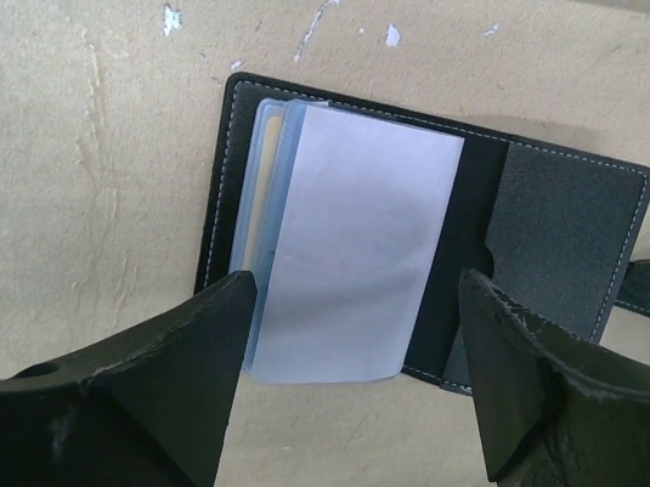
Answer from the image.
| remaining stroke from the gripper tips to the card holder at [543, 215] | 3.1 centimeters. |
| the card holder sideways correction | Right by 6.8 centimeters. |
